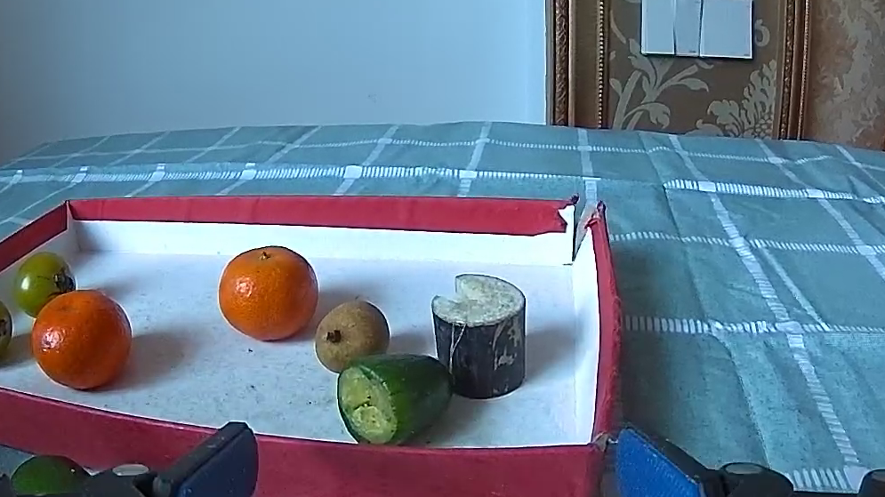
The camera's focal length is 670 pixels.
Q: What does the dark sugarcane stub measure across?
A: ~34 millimetres.
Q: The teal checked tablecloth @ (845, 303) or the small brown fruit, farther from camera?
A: The teal checked tablecloth.
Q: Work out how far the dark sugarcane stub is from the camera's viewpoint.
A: ~234 millimetres.
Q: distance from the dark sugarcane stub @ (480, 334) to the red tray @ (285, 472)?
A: ~85 millimetres.
